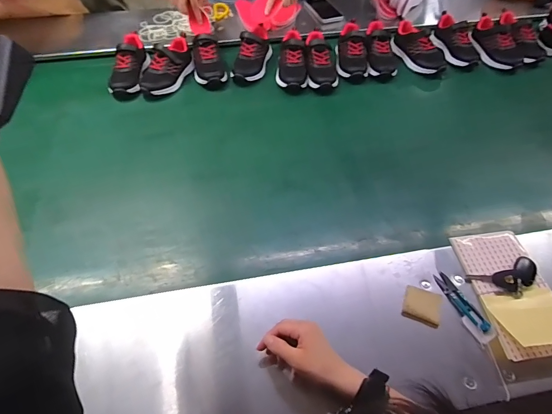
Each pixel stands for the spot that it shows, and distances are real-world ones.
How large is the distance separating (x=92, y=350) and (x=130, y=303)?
8.9 cm

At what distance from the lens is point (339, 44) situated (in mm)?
997

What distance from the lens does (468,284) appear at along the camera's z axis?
56.5 centimetres

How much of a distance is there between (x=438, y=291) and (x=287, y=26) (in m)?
0.905

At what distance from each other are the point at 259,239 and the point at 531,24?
100.0cm

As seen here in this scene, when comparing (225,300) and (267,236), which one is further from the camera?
(267,236)

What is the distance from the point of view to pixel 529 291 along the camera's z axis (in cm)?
54.3

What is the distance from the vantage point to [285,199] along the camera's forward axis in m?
0.722

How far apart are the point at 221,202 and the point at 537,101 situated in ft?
2.999

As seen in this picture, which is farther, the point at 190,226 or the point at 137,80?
the point at 137,80

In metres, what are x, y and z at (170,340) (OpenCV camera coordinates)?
(-0.161, 0.204, 0.526)

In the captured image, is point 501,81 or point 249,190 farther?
point 501,81

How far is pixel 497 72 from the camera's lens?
37.48 inches

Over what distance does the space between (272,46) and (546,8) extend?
0.971 m

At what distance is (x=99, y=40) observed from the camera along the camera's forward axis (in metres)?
1.873

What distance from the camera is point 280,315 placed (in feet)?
1.808

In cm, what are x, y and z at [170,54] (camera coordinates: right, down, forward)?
(-26.7, -38.6, 87.3)

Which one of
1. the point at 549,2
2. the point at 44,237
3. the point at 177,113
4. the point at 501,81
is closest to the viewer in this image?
the point at 44,237

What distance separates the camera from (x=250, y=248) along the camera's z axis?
66.1 centimetres

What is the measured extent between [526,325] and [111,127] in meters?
0.902

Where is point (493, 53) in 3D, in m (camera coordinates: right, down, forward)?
(0.623, -0.440, 0.971)

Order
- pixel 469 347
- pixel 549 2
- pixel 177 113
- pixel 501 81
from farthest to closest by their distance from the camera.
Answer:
pixel 549 2, pixel 501 81, pixel 177 113, pixel 469 347

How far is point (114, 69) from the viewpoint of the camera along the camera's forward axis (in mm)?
887
